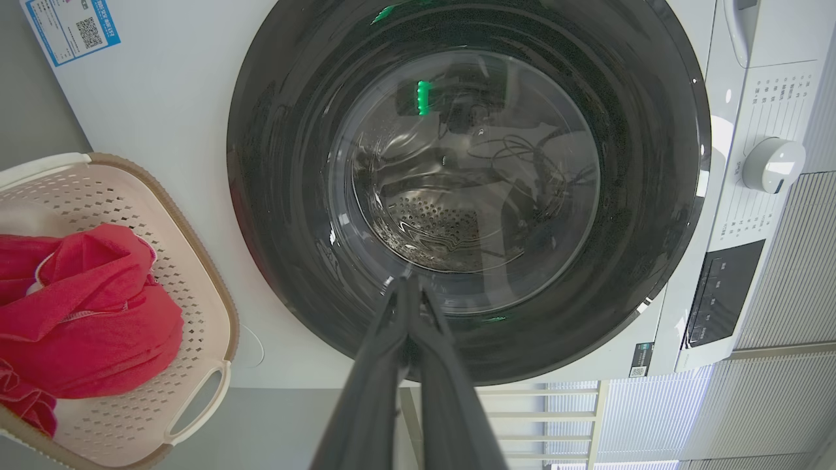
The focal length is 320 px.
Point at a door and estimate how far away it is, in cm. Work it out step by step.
Position in the image: (274, 195)
Opposite edges: (232, 192), (697, 192)
Size in the image = 697 - 232 = 465 px
Actual size ≈ 45.6 cm
Depth = focal length × actual size / size in the image = 320 × 45.6 / 465 = 31.4 cm
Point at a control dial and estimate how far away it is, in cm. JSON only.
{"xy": [774, 162], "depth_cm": 28.1}
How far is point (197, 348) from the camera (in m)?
0.405
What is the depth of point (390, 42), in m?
0.276
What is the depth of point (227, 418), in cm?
55.7
